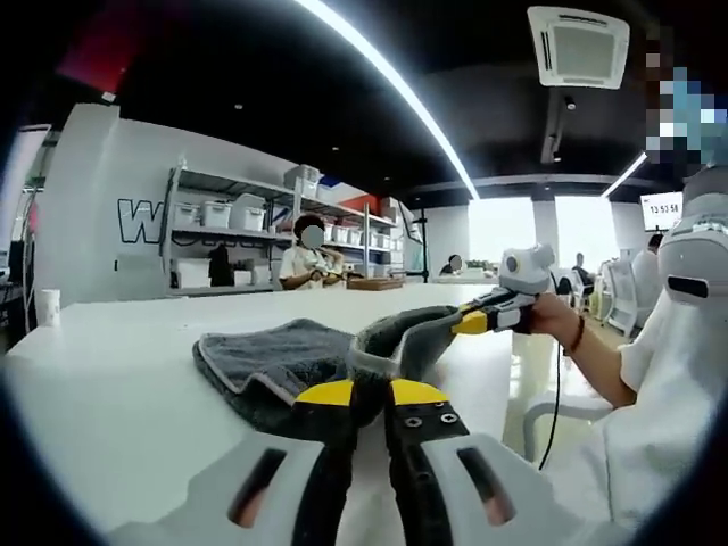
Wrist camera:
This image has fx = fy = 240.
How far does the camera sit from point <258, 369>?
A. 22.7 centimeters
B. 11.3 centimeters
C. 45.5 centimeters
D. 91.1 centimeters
A. 22.7 centimeters
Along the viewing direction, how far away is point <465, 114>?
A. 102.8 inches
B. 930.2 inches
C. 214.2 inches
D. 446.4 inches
A. 102.8 inches
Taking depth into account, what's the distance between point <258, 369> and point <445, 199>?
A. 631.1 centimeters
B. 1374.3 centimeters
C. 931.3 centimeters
A. 631.1 centimeters
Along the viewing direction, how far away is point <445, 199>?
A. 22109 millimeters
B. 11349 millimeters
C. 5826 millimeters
C. 5826 millimeters
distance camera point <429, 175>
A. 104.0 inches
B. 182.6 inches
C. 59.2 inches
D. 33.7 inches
B. 182.6 inches
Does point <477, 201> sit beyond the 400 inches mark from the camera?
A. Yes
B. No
B. No
